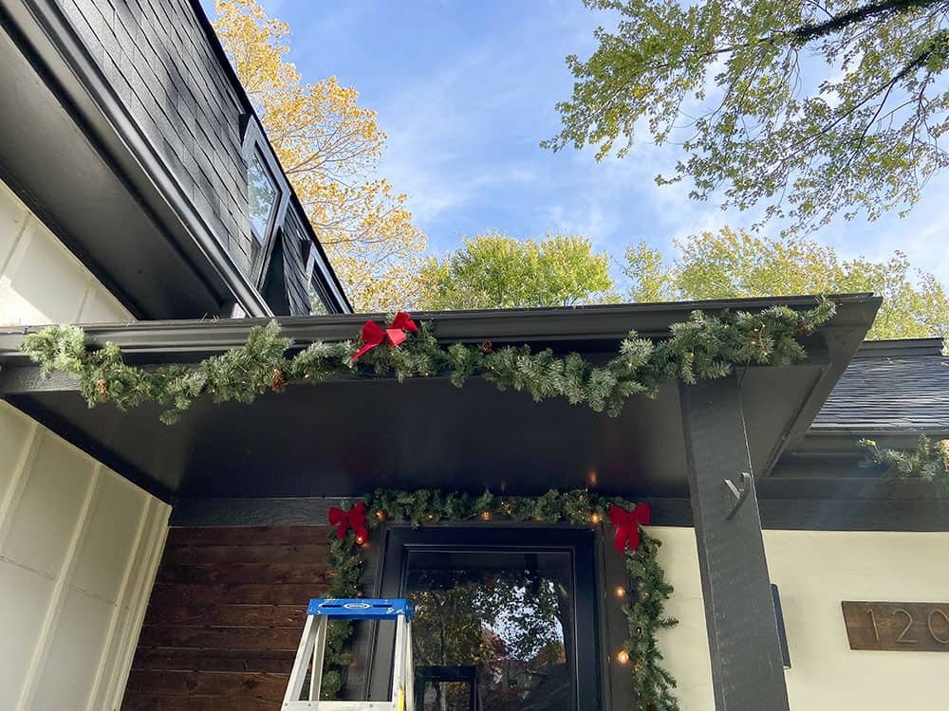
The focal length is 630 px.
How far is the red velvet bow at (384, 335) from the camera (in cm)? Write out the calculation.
Edges: (354, 354), (417, 330)
Actual span ≈ 22.6 cm
Apparent span = sqrt((417 - 354)^2 + (354 - 330)^2) = 67 px
Distance from the camera = focal length * actual span / apparent span = 630 * 22.6 / 67 = 212.5 cm
